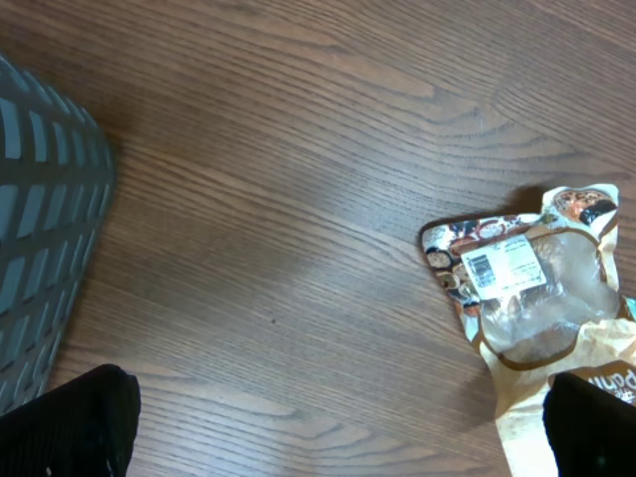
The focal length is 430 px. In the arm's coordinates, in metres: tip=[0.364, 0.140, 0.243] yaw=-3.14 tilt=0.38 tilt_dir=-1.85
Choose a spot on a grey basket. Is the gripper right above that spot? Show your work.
Grey basket: at (13, 174)
Where the gripper would land: (302, 252)
Offset right in the picture ≈ -0.115 m
Offset up in the picture ≈ 0.051 m
Picture right, in the arm's axes = (cos(yaw), sin(yaw)) = (cos(-3.14), sin(-3.14)) = (-1.000, -0.002)
Picture up, in the arm's axes = (-sin(yaw), cos(yaw)) = (0.002, -1.000)
Move = offset right × picture right + offset up × picture up = -0.115 × (-1.000, -0.002) + 0.051 × (0.002, -1.000) = (0.115, -0.051) m
Goal = tip + move = (0.364, 0.140) + (0.115, -0.051) = (0.479, 0.089) m
Distance to move = √(0.115² + (-0.051)²) = 0.126 m
Lined up (within 0.02 m)? 0.126 ≥ 0.02, so no
